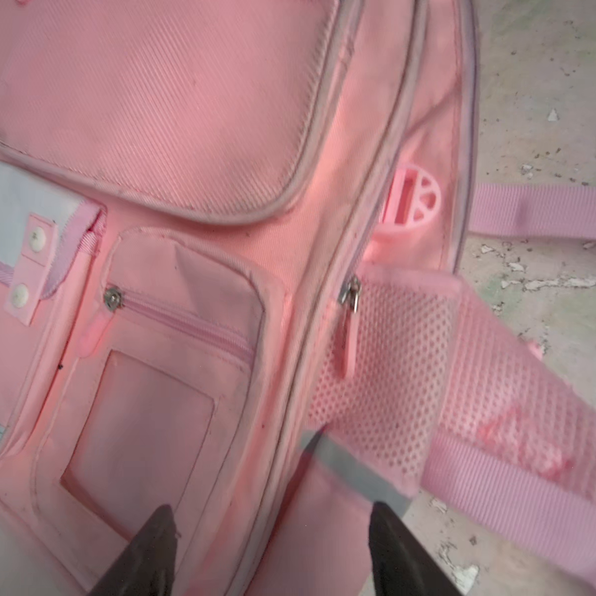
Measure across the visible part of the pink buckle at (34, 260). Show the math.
Physical size ≈ 5.6 cm
Edge pixels: (18, 319), (46, 220)
Size in pixels = √((46 - 18)² + (319 - 220)²) = 103 px
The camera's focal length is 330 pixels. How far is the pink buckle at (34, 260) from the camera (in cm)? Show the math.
Distance = focal length · physical size / size in pixels = 330 · 5.6 / 103 = 17.9 cm
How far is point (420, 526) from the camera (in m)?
0.165
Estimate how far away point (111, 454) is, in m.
0.172
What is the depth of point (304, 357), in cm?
14.0
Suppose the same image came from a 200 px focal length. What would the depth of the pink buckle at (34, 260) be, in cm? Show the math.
Distance = focal length · physical size / size in pixels = 200 · 5.6 / 103 = 10.9 cm
